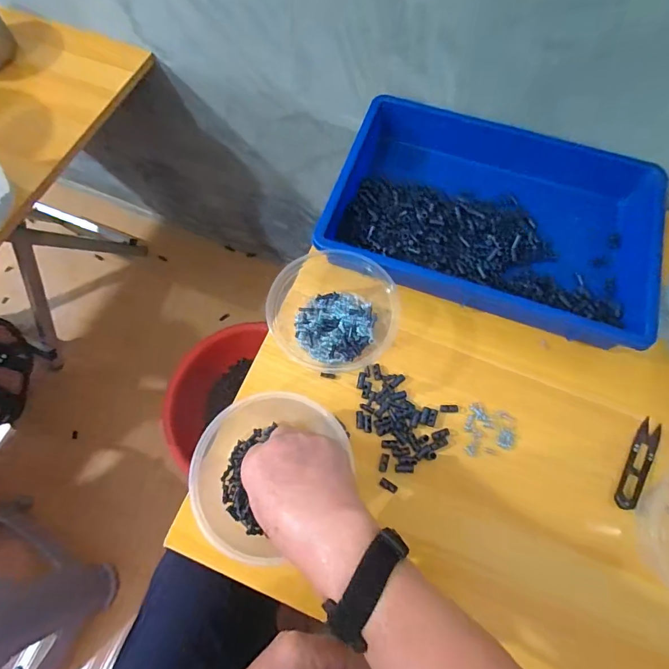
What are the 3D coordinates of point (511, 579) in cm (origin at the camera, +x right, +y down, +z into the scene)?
(16.9, 23.4, 40.3)

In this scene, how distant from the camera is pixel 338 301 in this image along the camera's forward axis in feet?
1.590

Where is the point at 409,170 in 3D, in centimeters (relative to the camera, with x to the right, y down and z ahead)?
(9.6, -21.0, 53.5)

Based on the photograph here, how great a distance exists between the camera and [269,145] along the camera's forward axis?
71.3cm

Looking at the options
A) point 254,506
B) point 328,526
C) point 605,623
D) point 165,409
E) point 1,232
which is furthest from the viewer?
point 165,409

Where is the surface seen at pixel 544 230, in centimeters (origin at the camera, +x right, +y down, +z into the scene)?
(25.6, -12.7, 51.0)

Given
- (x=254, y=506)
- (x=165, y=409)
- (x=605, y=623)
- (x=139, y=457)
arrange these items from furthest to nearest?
(x=139, y=457) → (x=165, y=409) → (x=605, y=623) → (x=254, y=506)

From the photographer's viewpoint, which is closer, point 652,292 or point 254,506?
point 254,506

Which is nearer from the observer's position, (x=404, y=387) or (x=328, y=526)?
(x=328, y=526)

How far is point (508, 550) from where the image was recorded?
16.17 inches

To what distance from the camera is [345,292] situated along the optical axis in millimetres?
490

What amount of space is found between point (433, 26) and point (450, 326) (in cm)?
33.3

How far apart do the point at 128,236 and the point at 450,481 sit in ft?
3.249

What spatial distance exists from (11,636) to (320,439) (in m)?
0.659

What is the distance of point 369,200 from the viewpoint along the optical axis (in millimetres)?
516

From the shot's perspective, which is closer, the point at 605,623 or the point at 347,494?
the point at 347,494

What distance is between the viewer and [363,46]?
505mm

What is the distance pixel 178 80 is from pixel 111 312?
22.01 inches

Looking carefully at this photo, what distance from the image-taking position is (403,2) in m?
0.447

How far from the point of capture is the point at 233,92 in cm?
65.6

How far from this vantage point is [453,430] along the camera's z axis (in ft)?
1.444

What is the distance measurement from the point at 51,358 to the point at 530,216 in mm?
989

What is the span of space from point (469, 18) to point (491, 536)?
540 mm
